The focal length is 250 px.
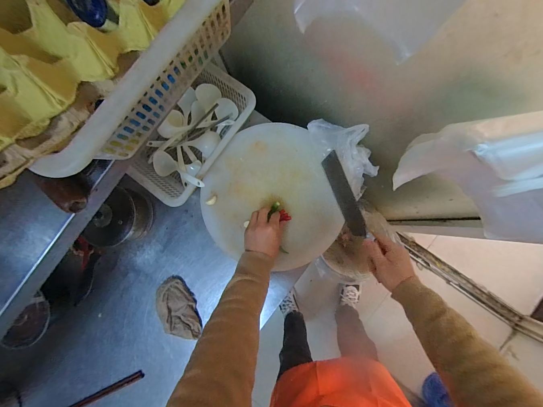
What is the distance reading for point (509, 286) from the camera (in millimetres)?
1297

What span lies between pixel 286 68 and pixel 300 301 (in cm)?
119.1

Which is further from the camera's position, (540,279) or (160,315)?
(540,279)

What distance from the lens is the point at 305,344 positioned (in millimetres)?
1037

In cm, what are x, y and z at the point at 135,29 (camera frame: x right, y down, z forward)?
(-11.9, -15.2, 21.6)

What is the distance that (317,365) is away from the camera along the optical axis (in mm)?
818

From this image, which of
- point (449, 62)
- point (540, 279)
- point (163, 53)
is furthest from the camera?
point (540, 279)

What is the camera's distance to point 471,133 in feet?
0.83

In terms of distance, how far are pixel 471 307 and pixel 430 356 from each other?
124.5cm

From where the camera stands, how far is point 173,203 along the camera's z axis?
0.61 m

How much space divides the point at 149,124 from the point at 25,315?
2.218ft

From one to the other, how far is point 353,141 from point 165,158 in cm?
49.6

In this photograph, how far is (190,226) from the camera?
2.290 ft

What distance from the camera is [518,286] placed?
4.222 feet

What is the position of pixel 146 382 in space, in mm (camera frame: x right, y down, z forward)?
(-340, 487, 675)

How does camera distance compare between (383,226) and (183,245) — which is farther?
(383,226)

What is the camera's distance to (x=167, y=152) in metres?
0.69

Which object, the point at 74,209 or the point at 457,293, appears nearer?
the point at 74,209

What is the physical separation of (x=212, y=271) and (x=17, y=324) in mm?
478

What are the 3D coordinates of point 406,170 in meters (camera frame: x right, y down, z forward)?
(0.249, -0.061, 0.455)

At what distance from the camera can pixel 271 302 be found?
2.216 feet

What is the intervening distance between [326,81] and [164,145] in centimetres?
46.3

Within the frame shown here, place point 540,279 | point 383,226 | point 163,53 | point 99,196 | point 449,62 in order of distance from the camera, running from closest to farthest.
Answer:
1. point 163,53
2. point 449,62
3. point 99,196
4. point 383,226
5. point 540,279
